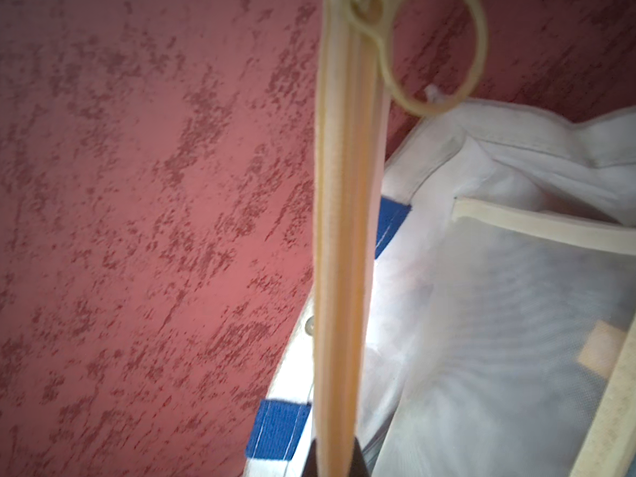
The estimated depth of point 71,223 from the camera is 24.9 cm.
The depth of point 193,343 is 37.4 cm.
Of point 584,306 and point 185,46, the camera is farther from point 185,46.
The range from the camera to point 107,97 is 20.4 cm.
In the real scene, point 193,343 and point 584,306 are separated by 33.6 cm, point to point.
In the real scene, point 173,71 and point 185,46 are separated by 1.5 cm, point to point.
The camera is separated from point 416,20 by 22.0 cm.
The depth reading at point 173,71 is 20.4 cm.
